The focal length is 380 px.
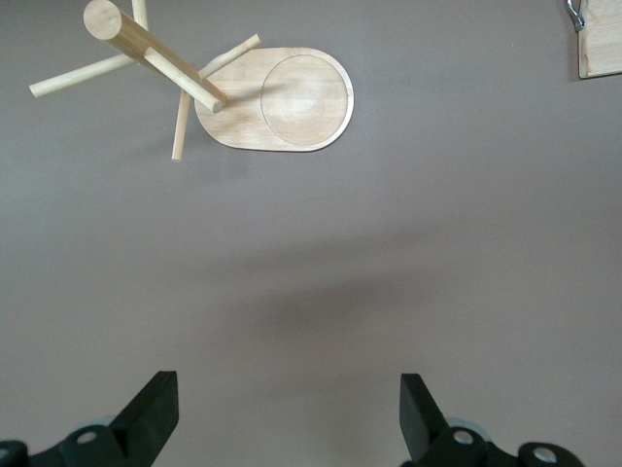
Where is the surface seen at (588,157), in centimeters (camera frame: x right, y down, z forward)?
(39.0, -11.4, 53.0)

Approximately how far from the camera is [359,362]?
1.937ft

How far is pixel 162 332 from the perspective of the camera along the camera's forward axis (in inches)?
22.97

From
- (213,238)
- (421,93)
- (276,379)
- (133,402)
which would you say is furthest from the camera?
(276,379)

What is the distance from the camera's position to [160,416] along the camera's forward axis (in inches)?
5.29

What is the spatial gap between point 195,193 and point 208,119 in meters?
0.105

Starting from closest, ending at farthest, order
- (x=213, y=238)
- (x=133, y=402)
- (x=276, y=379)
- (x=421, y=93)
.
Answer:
1. (x=133, y=402)
2. (x=421, y=93)
3. (x=213, y=238)
4. (x=276, y=379)

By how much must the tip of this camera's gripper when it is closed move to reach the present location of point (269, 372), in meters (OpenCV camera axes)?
(-0.060, 0.150, 0.431)

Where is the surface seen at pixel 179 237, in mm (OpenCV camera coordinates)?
(-199, 0, 556)

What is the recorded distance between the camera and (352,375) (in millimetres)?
595

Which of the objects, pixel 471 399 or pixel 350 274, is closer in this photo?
pixel 350 274

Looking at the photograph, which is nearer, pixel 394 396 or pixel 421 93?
pixel 421 93

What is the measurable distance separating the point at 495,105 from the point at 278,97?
0.300 metres

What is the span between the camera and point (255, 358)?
0.591m

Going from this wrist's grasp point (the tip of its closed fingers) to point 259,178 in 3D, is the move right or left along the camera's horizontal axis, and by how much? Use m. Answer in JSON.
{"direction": "left", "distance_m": 0.067}

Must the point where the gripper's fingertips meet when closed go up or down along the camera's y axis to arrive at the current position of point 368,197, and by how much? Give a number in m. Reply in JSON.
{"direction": "up", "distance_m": 0.119}

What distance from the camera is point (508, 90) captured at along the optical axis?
515mm

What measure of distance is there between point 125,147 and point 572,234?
662mm

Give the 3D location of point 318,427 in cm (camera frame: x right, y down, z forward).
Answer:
(0.7, 31.0, 61.2)

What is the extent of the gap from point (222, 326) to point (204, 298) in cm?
5.2

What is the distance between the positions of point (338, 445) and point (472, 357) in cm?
26.1

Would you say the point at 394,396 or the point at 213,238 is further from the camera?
the point at 394,396

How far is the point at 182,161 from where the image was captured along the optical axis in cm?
53.6

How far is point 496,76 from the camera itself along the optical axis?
51.2 centimetres

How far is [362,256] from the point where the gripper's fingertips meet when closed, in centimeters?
40.5

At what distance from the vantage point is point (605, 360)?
0.587 metres

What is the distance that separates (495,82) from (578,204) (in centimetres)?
21.6
